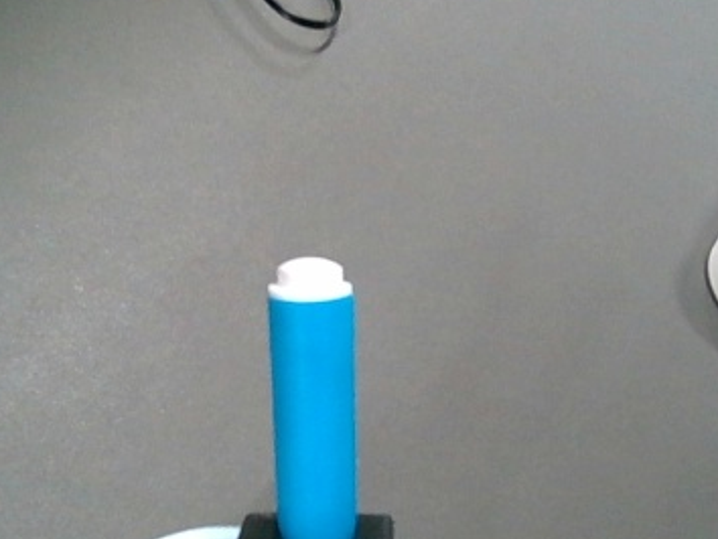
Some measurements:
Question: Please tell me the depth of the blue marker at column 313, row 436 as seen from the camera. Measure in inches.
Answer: 5.4 in

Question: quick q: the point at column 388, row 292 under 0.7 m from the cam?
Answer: Yes

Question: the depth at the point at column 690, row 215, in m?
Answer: 0.414 m

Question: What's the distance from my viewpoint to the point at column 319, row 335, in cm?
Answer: 13.4 cm

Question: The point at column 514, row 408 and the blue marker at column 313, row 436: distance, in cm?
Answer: 21.0 cm

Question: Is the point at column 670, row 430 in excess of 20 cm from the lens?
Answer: Yes

